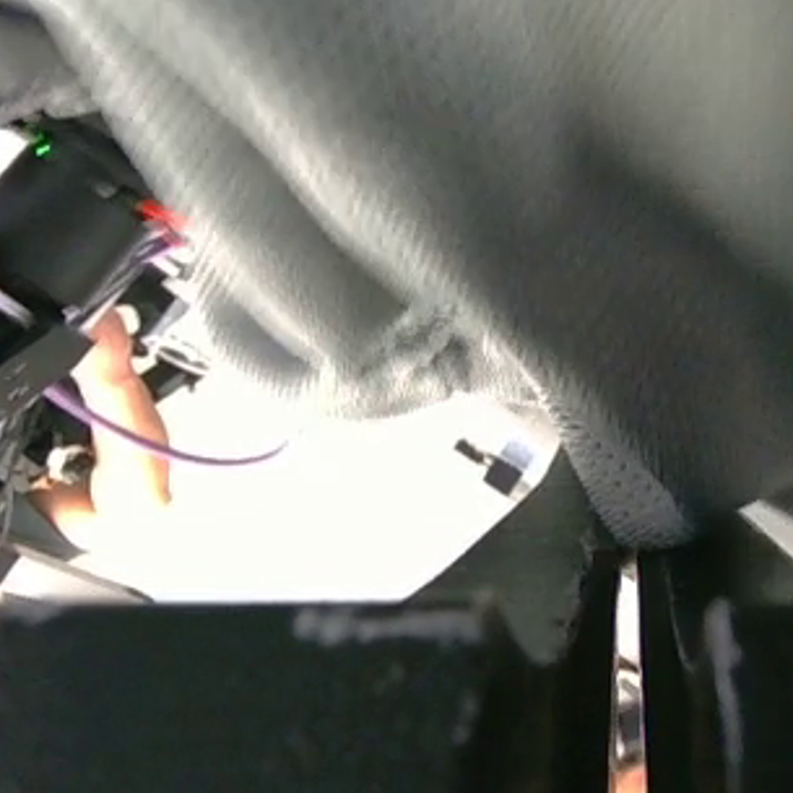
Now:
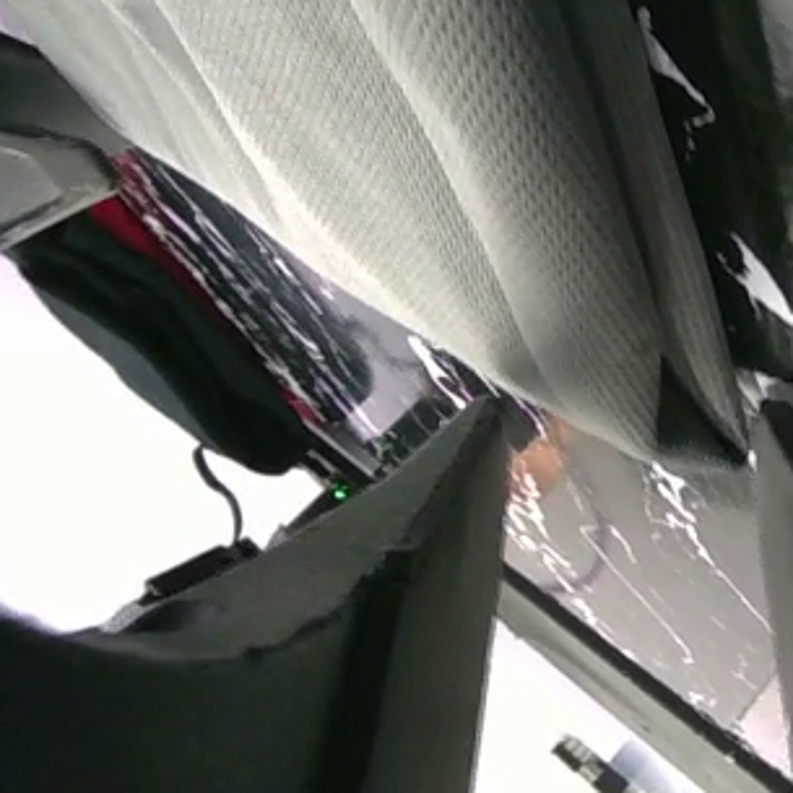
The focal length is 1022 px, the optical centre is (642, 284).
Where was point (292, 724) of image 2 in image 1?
on the gripper
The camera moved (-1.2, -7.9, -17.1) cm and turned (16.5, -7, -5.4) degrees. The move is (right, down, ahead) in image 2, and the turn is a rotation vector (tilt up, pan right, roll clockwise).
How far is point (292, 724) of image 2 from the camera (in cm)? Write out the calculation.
In image 1: it moves with the camera, so can't triangulate
Depth by eye ≈ 5.5 cm
